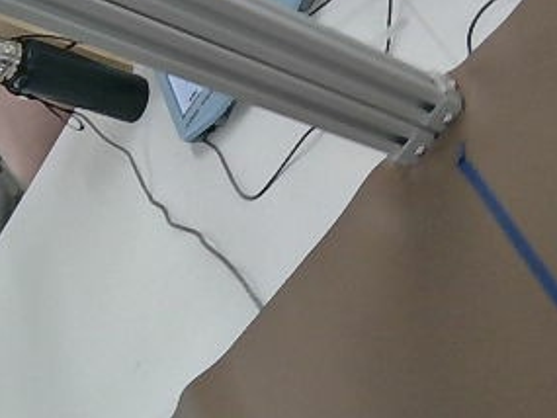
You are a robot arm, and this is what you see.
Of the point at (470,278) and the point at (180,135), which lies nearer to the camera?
The point at (470,278).
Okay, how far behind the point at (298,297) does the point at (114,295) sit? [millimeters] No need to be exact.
451 mm.
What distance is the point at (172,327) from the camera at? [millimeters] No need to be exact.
1108 mm.
